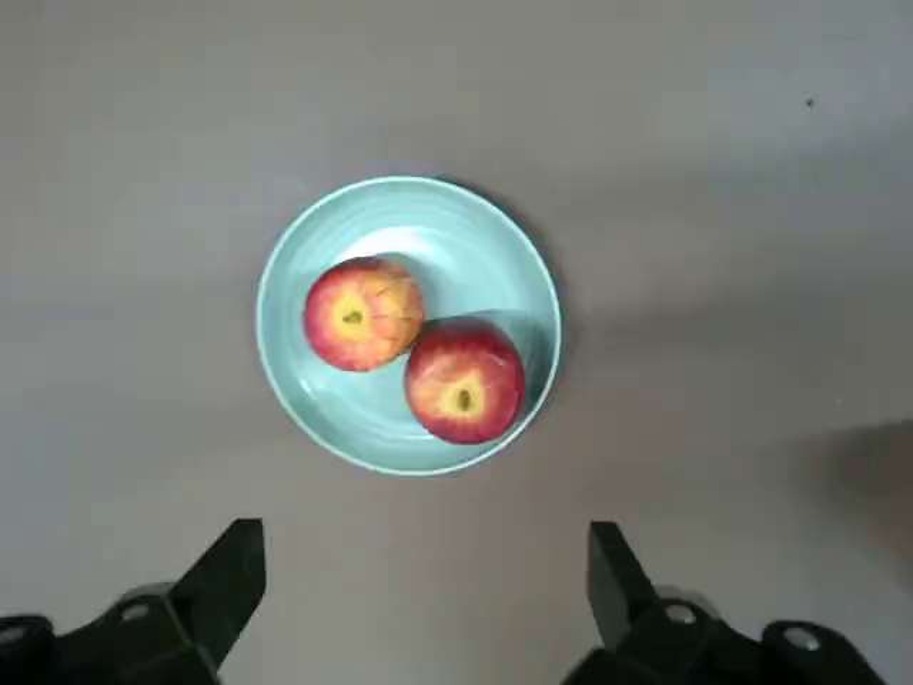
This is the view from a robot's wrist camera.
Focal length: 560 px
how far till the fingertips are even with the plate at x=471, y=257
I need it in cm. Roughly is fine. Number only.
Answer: 21
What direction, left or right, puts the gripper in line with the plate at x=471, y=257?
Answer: right
